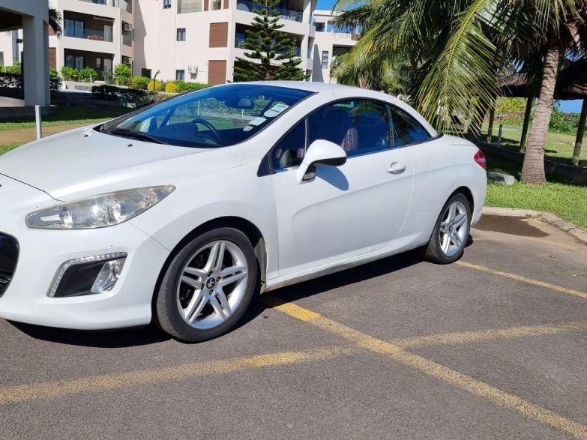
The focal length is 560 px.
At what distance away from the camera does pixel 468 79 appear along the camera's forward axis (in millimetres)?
8694

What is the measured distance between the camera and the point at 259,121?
151 inches

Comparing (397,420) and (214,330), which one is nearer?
(397,420)

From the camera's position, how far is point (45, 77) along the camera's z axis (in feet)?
63.3

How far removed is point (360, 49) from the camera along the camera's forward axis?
13.4m

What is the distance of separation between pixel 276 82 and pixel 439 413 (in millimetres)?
2970

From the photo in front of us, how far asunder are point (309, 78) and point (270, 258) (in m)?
44.9

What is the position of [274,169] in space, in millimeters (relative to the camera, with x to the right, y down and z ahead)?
(-124, -329, 3621)

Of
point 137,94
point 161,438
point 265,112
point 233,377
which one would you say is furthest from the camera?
point 137,94

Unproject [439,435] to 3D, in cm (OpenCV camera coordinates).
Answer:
(69, 102, 272)

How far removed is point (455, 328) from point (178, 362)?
1951mm

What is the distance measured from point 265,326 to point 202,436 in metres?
1.23

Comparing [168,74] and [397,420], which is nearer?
[397,420]

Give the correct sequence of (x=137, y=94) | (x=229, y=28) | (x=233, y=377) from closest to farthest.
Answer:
(x=233, y=377)
(x=137, y=94)
(x=229, y=28)

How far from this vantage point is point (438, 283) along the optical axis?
4.87 m

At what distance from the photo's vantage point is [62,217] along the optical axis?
2.89m

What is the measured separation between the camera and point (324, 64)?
196ft

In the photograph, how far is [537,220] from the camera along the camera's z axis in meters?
7.97

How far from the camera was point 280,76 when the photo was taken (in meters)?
39.6

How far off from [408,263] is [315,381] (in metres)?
2.54

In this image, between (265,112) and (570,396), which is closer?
(570,396)

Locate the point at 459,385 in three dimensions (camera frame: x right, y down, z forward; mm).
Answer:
(918, 919, 3199)

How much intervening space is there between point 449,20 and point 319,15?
53.5 metres
